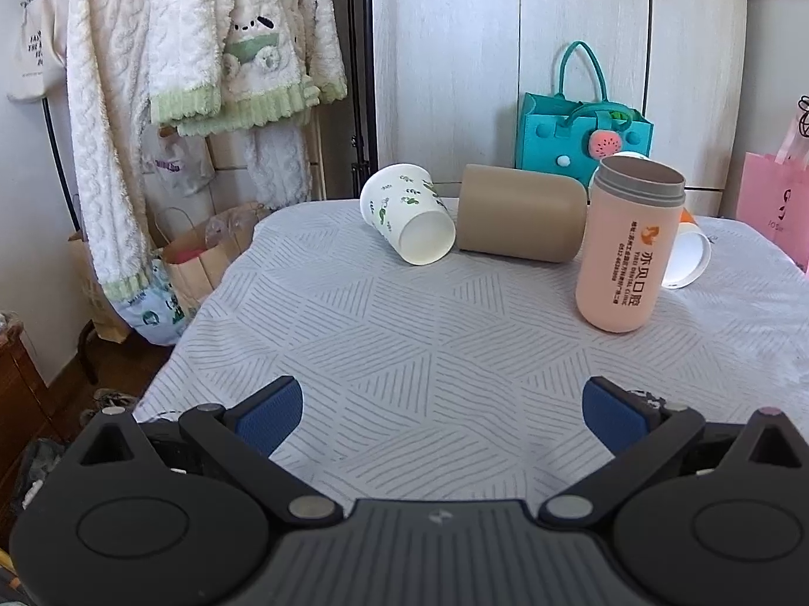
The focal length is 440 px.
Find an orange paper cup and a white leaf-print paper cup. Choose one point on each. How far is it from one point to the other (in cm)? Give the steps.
Orange paper cup: pixel (688, 259), depth ≈ 32.2 cm
White leaf-print paper cup: pixel (407, 212), depth ≈ 34.3 cm
Offset across the image ≈ 23.5 cm
Depth offset = 34.3 − 32.2 = 2.1 cm
Total distance = √(offset across the image² + depth offset²) = √(23.5² + 2.1²) = 23.6 cm
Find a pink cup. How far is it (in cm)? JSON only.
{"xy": [629, 245], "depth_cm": 24.5}
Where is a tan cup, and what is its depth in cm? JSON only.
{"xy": [521, 212], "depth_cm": 34.0}
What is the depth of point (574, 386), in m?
0.244
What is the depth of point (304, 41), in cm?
82.8
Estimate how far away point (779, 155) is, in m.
0.785
